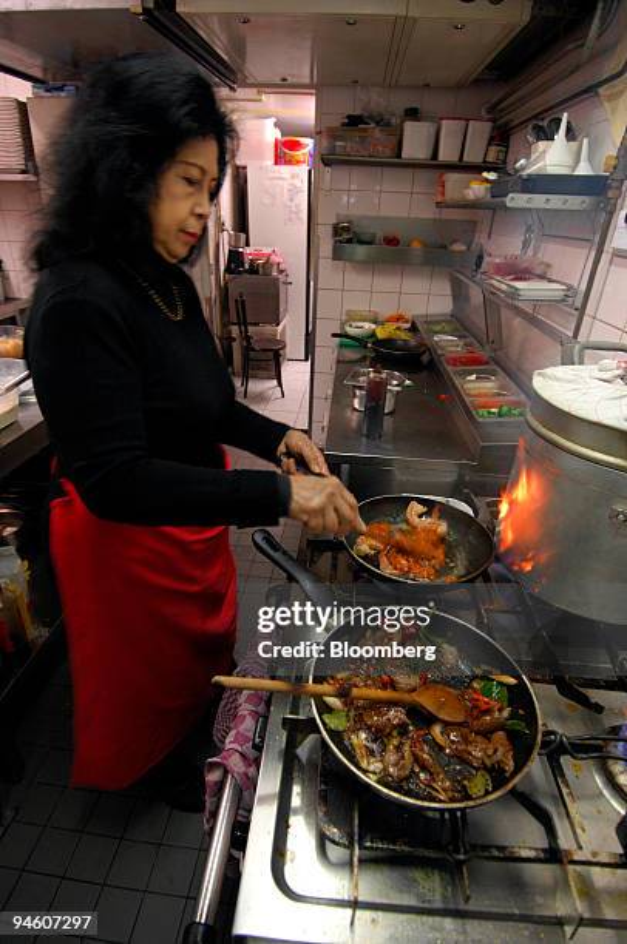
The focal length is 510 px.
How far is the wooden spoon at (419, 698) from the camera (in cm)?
73.6
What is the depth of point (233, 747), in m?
0.80
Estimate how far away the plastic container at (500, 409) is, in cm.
171.7
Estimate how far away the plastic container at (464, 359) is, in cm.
225.6
